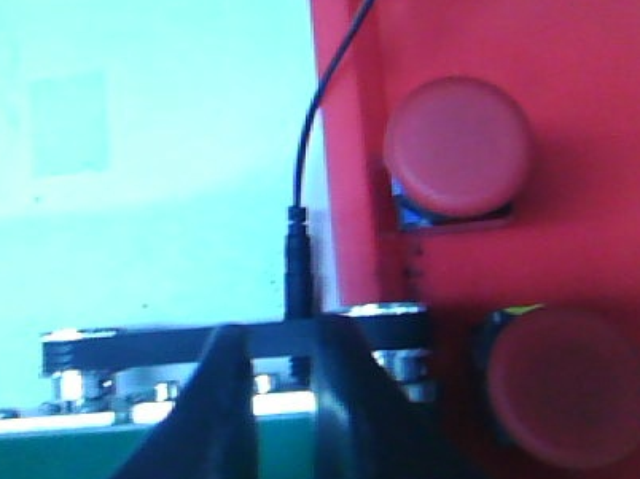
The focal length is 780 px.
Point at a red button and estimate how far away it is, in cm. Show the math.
Position in the image: (459, 136)
Endpoints: (384, 147), (532, 147)
Size in the image = 532 - 384 = 148 px
Physical size ≈ 3.8 cm
Depth = focal length · physical size / size in the image = 780 · 3.8 / 148 = 20.0 cm
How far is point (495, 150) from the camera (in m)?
0.203
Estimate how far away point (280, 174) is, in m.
0.288
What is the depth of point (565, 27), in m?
0.286
